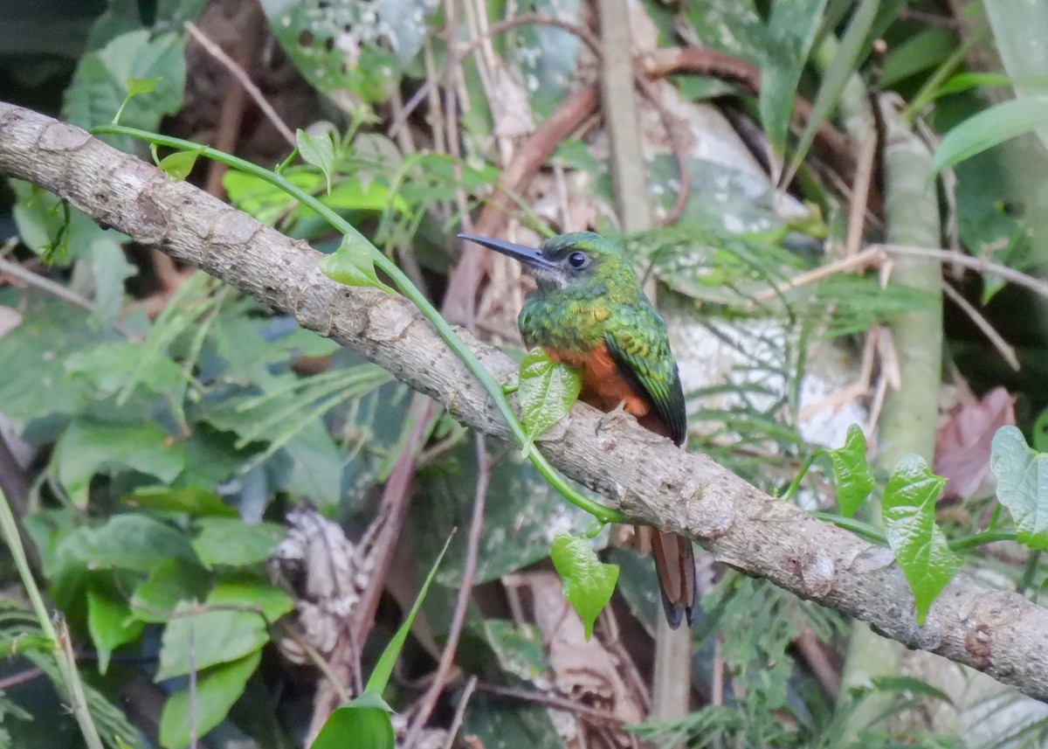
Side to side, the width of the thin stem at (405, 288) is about 0.5cm.
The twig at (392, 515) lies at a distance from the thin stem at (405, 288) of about 31.3cm.
